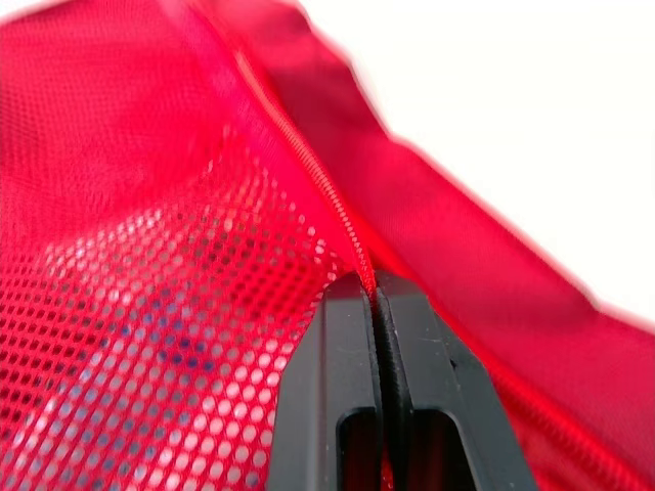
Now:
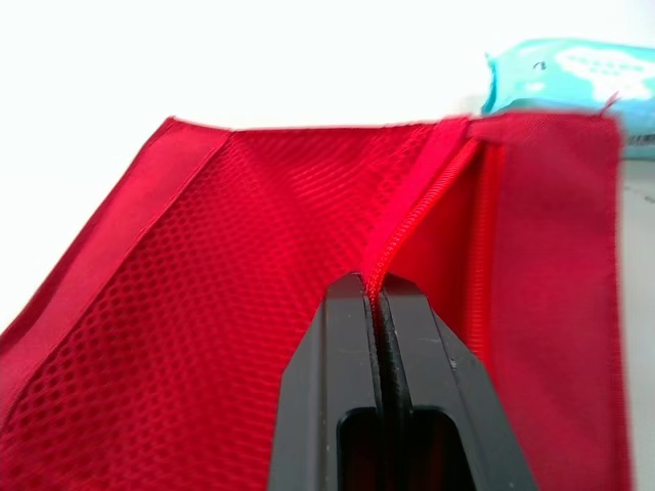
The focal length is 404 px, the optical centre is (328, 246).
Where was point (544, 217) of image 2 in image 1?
out of view
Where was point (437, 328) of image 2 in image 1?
on the gripper
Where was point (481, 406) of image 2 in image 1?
on the gripper
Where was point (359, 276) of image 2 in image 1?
on the gripper
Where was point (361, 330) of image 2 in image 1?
on the gripper
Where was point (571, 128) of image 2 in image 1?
out of view
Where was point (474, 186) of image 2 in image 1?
out of view
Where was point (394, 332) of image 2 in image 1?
on the gripper
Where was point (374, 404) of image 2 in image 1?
on the gripper
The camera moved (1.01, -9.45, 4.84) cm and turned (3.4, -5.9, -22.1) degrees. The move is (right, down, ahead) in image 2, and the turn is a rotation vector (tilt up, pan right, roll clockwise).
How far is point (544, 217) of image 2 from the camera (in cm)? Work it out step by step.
In image 1: out of view, so can't triangulate
Estimated depth ≈ 11.2 cm
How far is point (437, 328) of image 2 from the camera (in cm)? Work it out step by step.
In image 1: it moves with the camera, so can't triangulate
Estimated depth ≈ 6.9 cm
